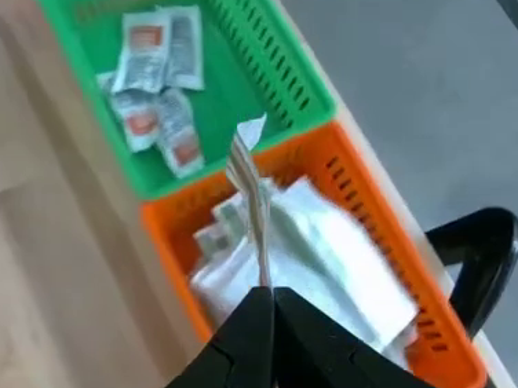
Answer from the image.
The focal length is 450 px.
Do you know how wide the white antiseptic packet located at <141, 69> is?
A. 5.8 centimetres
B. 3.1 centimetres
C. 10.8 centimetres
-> B. 3.1 centimetres
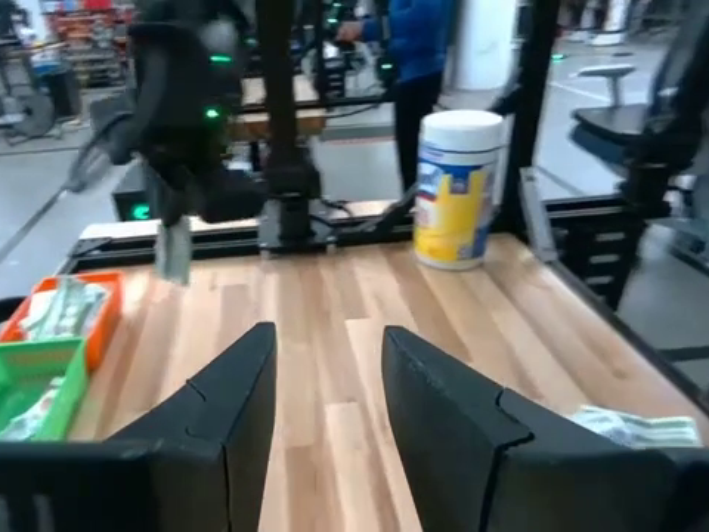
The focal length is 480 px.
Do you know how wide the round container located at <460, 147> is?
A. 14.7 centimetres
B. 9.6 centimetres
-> B. 9.6 centimetres
